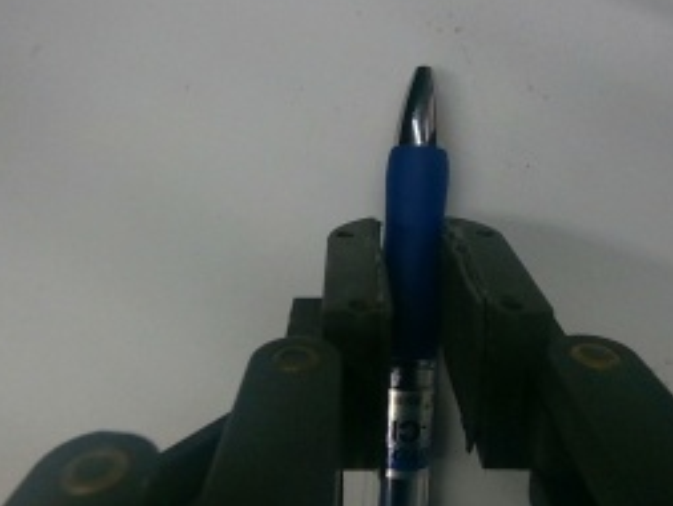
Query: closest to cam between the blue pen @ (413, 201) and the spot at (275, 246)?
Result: The blue pen @ (413, 201).
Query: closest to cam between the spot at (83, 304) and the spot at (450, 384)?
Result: The spot at (450, 384).
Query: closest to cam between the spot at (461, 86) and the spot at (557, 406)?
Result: The spot at (557, 406).
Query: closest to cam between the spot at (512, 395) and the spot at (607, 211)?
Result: The spot at (512, 395).
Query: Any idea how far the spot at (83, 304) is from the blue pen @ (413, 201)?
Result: About 8.9 centimeters.
